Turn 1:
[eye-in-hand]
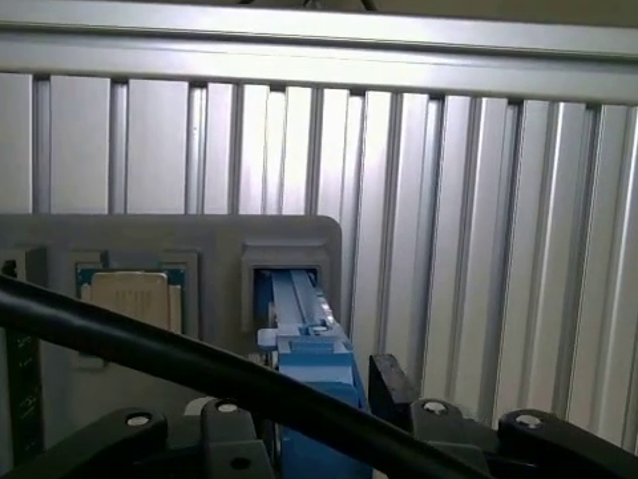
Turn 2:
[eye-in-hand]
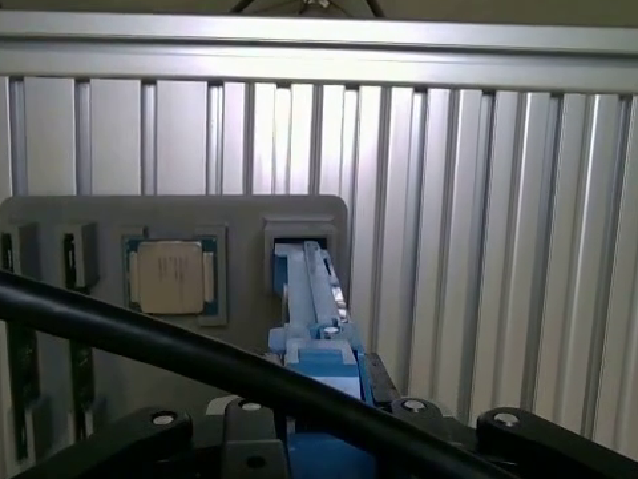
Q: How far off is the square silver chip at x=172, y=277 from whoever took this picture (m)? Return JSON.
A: {"value_m": 0.294}
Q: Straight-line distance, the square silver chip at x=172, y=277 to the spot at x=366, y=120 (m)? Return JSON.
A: {"value_m": 0.145}
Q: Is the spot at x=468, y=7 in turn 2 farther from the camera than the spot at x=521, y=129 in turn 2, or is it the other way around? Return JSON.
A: {"value": "spot at x=468, y=7 in turn 2"}
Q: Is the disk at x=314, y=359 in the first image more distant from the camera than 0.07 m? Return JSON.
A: {"value": true}
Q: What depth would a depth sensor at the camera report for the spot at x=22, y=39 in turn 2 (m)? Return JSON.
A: {"value_m": 0.290}
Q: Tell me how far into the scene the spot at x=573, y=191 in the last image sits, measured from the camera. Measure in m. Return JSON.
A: {"value_m": 0.325}
